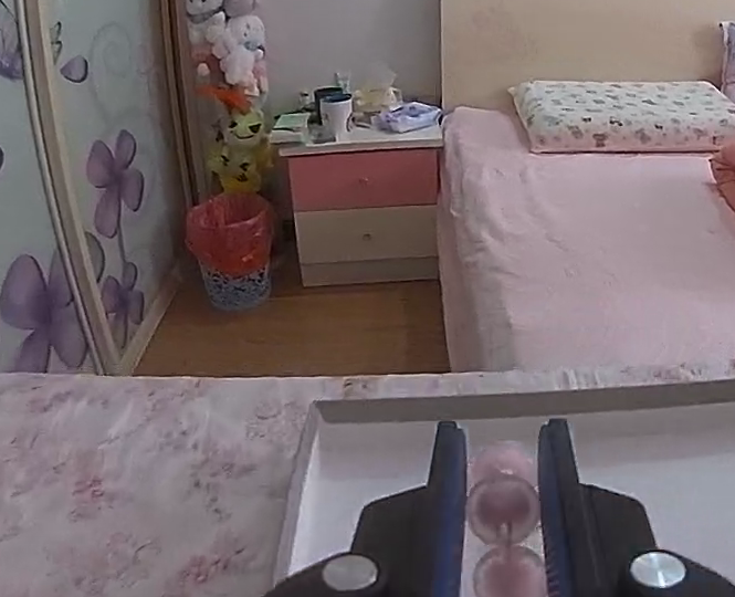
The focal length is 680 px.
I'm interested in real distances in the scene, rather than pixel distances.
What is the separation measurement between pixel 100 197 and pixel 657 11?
1.741m

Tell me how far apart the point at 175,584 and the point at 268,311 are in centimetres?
172.1

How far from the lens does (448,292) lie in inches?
61.81

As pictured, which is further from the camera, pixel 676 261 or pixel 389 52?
pixel 389 52

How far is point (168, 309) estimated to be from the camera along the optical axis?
2.050 metres

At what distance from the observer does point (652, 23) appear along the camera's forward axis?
1900mm

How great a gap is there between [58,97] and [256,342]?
84.2cm

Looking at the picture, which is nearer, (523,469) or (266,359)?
(523,469)

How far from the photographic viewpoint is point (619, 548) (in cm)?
7.8

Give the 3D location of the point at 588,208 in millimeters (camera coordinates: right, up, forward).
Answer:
(468, 193, 1387)

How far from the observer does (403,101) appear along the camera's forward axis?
2147 mm

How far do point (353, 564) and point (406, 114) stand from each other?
6.564ft

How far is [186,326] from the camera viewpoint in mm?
1962

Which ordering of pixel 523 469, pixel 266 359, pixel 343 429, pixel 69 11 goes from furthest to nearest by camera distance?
1. pixel 266 359
2. pixel 69 11
3. pixel 343 429
4. pixel 523 469

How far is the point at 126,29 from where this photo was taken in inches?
68.10

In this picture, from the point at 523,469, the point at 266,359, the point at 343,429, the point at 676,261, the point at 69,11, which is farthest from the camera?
the point at 266,359

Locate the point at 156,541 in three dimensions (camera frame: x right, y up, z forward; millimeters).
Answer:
(-111, -121, 318)

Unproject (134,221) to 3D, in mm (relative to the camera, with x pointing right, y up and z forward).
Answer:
(-669, 209, 1845)

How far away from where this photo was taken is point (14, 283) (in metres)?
1.278

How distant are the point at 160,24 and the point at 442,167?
1020 mm

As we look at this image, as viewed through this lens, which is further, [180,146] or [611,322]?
[180,146]

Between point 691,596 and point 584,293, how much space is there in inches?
42.39

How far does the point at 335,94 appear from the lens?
201.1 centimetres
